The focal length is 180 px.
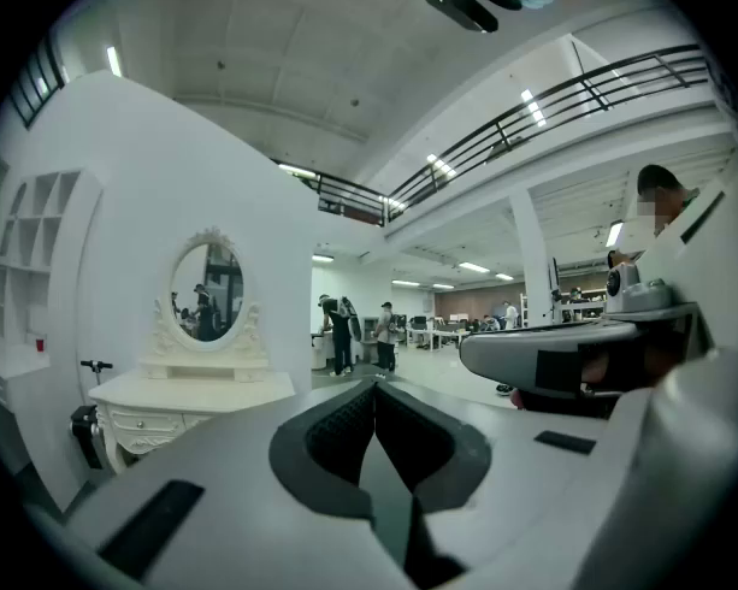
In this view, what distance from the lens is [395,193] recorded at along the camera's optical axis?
336.8cm

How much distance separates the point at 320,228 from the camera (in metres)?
2.93

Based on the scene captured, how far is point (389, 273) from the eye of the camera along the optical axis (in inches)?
190.57

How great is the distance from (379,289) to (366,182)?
9.552ft

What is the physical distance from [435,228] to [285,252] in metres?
2.28

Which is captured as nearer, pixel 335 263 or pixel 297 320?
pixel 297 320

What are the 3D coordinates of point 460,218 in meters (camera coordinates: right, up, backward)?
(1.255, 1.055, -2.232)

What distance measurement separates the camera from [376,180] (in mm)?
4346

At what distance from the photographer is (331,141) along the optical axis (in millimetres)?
3645

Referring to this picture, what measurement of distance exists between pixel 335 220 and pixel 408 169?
2628 millimetres

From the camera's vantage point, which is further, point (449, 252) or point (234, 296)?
point (449, 252)

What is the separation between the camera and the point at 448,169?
2.39m

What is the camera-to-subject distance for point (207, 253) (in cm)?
84.7

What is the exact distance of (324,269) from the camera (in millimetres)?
3887

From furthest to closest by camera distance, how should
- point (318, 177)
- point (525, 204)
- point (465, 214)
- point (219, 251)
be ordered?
1. point (318, 177)
2. point (465, 214)
3. point (525, 204)
4. point (219, 251)

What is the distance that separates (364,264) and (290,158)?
11.601 feet

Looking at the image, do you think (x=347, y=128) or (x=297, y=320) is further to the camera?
(x=347, y=128)

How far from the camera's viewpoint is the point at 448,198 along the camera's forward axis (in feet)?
7.15

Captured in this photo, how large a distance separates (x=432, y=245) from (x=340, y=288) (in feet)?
7.40

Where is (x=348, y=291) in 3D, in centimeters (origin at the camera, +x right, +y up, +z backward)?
(-47.2, 6.9, -416.2)

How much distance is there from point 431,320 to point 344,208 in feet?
11.34

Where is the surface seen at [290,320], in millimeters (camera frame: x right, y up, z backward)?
(-493, -163, -1089)

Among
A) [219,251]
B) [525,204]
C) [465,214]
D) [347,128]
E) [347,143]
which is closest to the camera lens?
[219,251]
